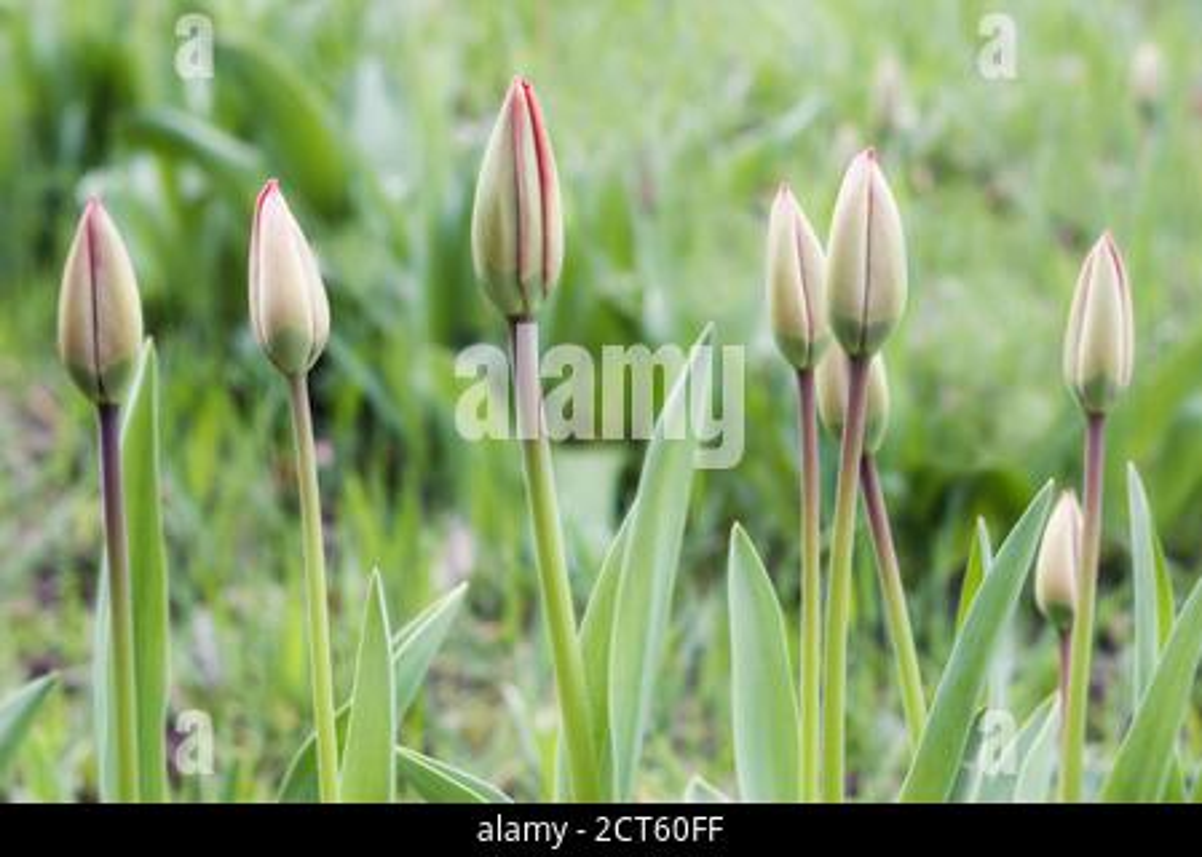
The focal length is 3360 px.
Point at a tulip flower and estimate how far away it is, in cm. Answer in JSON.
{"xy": [520, 293], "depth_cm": 80.5}
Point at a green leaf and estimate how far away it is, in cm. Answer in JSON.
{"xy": [651, 566], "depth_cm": 92.3}
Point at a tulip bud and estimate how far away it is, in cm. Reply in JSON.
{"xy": [518, 210], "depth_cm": 79.5}
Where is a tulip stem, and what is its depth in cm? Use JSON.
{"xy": [552, 563], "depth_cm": 86.4}
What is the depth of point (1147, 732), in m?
0.923
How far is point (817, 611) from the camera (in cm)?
88.5
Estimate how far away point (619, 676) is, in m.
0.935
